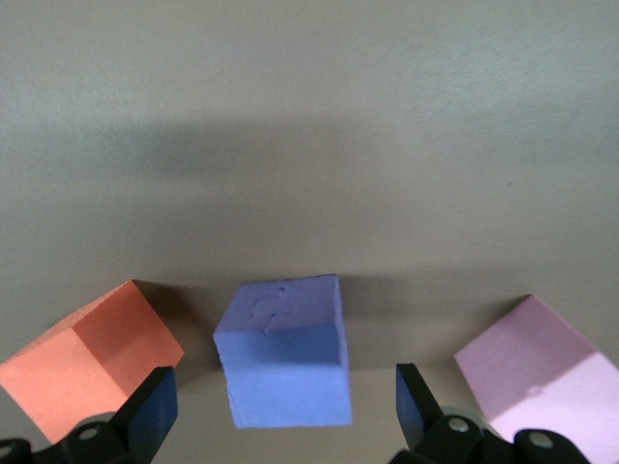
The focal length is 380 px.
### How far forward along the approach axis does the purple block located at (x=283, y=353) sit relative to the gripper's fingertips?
approx. 0.5 inches

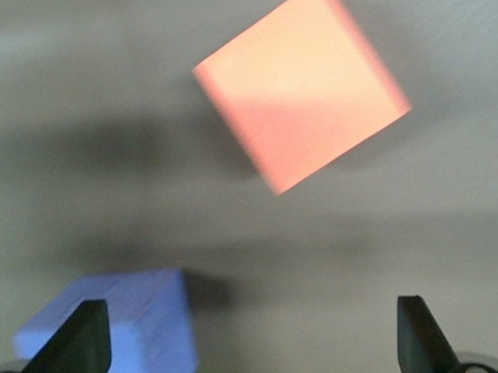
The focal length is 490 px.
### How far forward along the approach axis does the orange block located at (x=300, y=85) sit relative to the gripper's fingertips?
approx. 1.4 inches

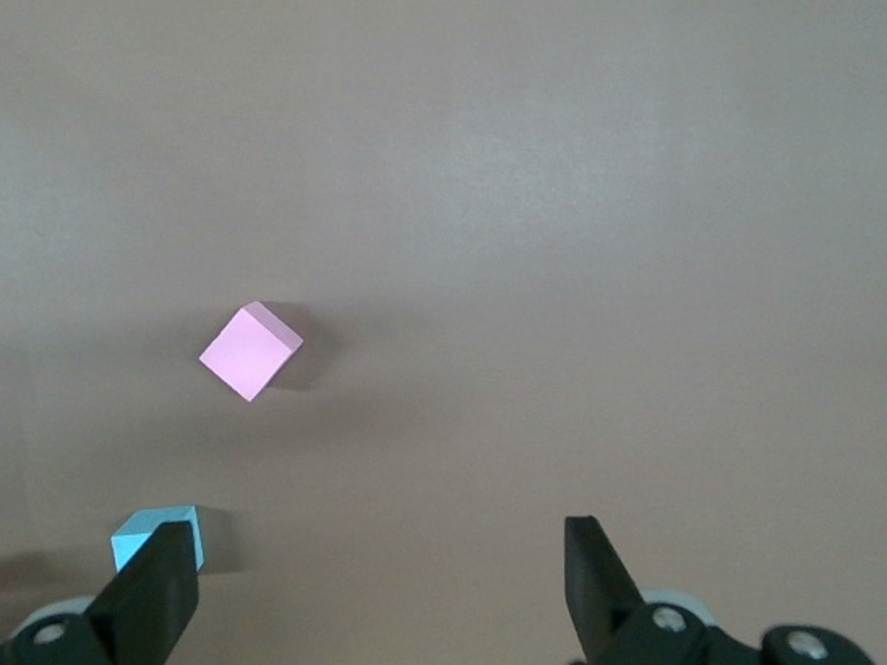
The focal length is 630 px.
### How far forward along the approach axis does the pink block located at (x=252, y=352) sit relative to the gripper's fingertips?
approx. 15.2 inches

